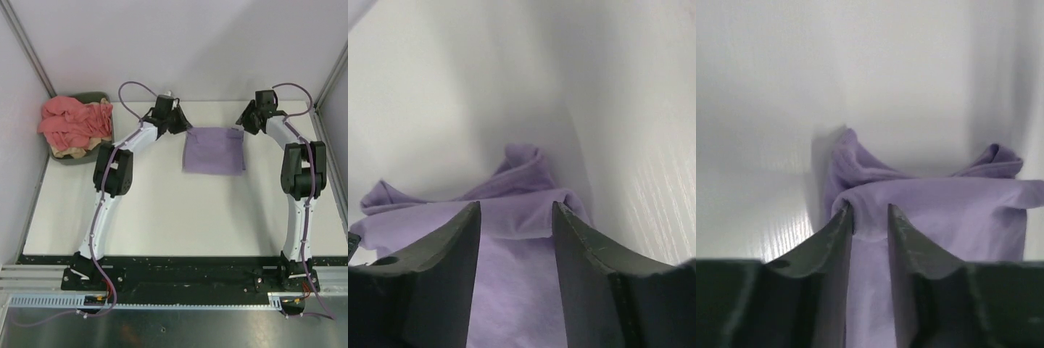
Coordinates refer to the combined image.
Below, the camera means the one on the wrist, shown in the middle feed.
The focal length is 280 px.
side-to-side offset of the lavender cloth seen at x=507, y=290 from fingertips Left 0.006m
